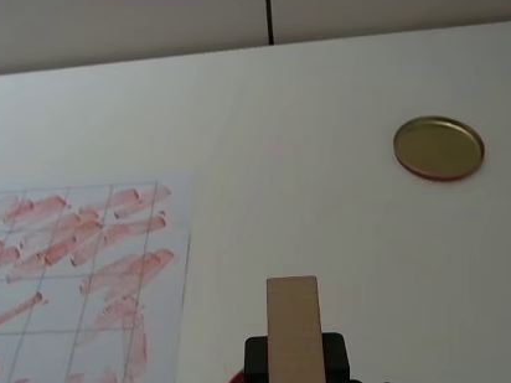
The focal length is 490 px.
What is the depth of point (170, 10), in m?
0.438
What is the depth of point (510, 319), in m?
0.286
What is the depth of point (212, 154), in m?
0.377
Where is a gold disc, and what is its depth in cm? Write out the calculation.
Location: (439, 148)
Opposite edges: (393, 148), (484, 148)
Size in pixels = 484 - 393 = 91 px
Actual size ≈ 6.7 cm
Depth = focal length · actual size / size in pixels = 490 · 6.7 / 91 = 36.1 cm
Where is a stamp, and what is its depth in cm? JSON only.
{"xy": [293, 356], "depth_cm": 15.6}
